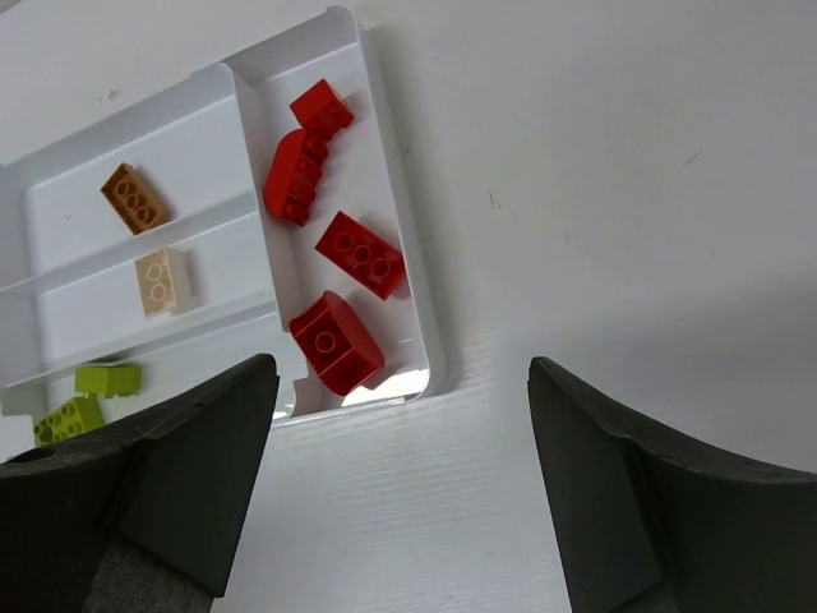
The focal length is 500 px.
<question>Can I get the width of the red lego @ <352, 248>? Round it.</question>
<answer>3 cm</answer>
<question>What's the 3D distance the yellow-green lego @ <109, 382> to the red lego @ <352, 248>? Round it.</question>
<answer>21 cm</answer>
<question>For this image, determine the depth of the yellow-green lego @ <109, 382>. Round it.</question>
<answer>37 cm</answer>
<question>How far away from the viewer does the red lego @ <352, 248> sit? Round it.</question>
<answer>33 cm</answer>
